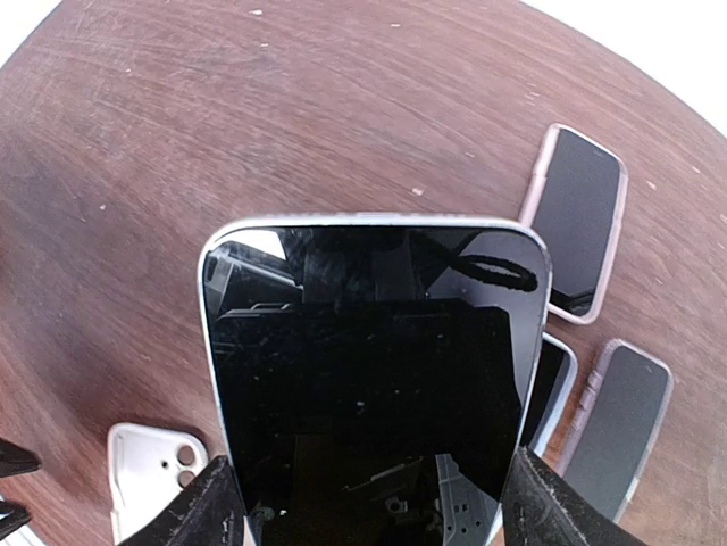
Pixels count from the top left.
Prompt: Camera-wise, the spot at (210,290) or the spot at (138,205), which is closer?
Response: Of the two, the spot at (210,290) and the spot at (138,205), the one nearest the camera is the spot at (210,290).

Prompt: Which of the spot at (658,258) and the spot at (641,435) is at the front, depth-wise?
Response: Out of the spot at (658,258) and the spot at (641,435), closest to the camera is the spot at (641,435).

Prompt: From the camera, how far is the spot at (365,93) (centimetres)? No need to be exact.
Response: In camera coordinates, the spot at (365,93) has a depth of 29 cm.

